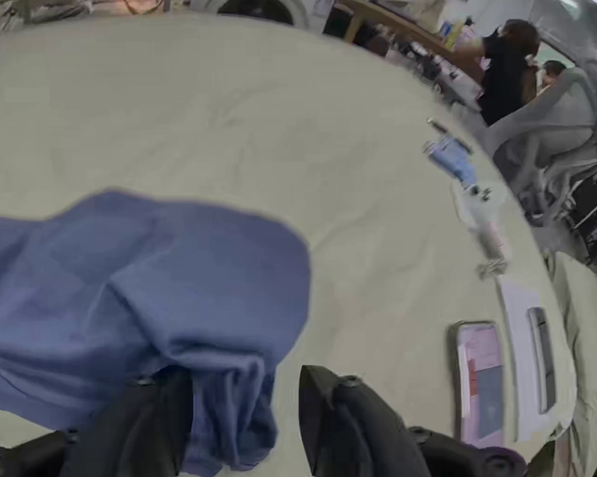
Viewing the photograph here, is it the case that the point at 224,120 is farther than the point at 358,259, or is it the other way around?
the point at 224,120

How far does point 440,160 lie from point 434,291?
0.27 m

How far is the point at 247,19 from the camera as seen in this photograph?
660mm

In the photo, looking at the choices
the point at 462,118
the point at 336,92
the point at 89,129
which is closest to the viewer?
the point at 89,129

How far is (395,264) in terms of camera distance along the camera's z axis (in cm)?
23.6

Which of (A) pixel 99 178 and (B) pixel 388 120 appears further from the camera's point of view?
(B) pixel 388 120

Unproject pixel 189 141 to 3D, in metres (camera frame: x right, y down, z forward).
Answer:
(-0.100, -0.094, 0.229)

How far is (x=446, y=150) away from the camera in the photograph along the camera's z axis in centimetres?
44.6

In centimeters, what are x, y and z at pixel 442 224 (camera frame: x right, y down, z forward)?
(17.7, -1.8, 30.2)

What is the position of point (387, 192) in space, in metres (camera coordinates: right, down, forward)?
(0.101, -0.052, 0.291)

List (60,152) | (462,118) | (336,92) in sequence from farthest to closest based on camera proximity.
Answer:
(462,118)
(336,92)
(60,152)

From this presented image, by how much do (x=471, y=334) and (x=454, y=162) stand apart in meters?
0.32

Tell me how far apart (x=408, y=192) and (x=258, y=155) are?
0.18m

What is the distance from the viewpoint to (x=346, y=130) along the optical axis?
0.34 metres

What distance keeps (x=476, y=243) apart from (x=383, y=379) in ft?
0.81

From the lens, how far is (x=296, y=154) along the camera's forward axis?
0.27 meters

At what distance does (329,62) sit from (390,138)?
0.962 feet

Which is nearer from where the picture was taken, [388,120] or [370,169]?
[370,169]

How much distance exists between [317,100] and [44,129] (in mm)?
357

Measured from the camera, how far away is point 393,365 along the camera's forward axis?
18.3 centimetres

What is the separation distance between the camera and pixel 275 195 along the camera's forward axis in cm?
22.7

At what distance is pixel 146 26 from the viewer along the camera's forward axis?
430 millimetres

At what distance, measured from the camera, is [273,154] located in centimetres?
25.7
